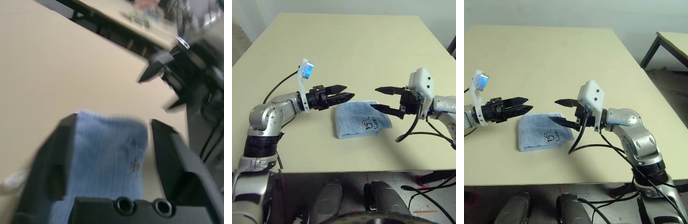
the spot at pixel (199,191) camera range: 7.7 cm
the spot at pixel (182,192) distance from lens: 8.6 cm
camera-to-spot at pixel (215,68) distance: 24.6 cm
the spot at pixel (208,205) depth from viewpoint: 7.0 cm
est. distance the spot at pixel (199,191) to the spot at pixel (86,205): 4.7 cm
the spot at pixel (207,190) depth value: 7.3 cm
